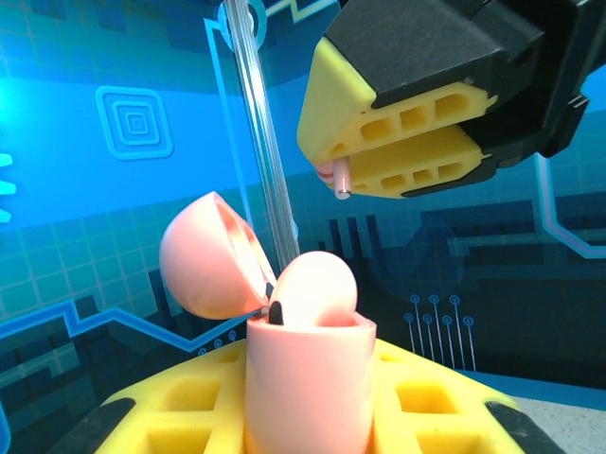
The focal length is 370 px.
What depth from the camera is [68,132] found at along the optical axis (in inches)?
20.36

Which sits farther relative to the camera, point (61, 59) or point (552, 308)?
point (552, 308)

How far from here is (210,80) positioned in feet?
2.390

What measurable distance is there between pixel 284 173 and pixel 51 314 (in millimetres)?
499

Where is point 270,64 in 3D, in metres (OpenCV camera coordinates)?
(-0.069, -0.341, 0.775)

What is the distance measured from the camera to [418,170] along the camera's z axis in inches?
5.78

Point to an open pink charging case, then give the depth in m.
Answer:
(308, 377), 0.050 m

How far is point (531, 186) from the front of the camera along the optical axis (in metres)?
0.548

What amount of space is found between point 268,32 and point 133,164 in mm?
402

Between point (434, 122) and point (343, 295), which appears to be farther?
point (434, 122)

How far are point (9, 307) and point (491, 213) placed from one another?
687 millimetres

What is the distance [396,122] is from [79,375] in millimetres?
558

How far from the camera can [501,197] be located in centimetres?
57.5

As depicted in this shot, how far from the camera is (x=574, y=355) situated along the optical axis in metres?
0.562

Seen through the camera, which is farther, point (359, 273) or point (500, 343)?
point (359, 273)

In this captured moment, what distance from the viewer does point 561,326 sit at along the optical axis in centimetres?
56.5

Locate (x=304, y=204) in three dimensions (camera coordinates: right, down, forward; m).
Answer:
(0.003, -0.047, 0.800)

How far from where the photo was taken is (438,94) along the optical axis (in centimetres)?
10.6
